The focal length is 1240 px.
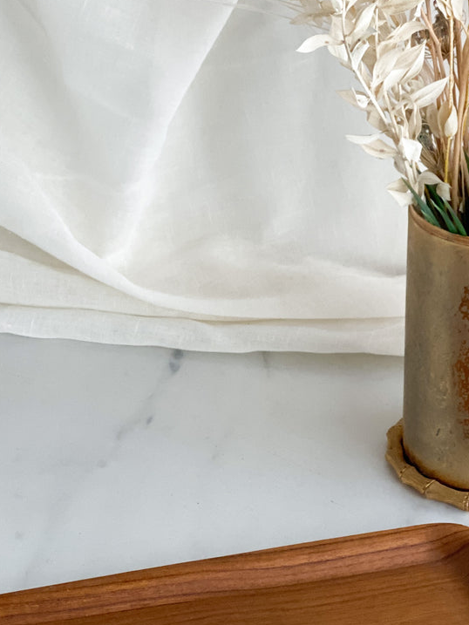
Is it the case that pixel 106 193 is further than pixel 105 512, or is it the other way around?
pixel 106 193

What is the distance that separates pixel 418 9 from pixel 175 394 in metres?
0.36

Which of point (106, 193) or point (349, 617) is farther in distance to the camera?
point (106, 193)

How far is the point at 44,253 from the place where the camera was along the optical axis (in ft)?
3.40

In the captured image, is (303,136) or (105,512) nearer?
(105,512)

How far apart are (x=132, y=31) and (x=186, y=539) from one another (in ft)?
1.26

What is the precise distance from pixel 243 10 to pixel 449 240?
30 cm

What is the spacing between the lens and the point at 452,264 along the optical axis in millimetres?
748

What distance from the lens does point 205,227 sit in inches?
40.3

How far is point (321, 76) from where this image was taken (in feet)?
3.09

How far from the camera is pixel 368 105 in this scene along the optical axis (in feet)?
2.31

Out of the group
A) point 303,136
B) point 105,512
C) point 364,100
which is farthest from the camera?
point 303,136

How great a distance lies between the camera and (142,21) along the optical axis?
930 mm

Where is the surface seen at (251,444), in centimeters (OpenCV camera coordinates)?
(1, 9, 89)

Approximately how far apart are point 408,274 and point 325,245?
221 millimetres

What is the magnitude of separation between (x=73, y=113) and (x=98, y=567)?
0.38 m

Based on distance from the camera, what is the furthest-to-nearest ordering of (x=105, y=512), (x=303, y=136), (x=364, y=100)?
1. (x=303, y=136)
2. (x=105, y=512)
3. (x=364, y=100)

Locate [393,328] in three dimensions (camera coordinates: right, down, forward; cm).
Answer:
(12, 1, 98)

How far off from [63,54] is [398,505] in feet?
1.39

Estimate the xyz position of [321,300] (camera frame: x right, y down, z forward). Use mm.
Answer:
(68, -10, 988)

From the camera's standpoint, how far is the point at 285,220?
3.29ft

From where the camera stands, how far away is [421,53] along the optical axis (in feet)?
2.22

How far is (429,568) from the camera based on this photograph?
2.52ft
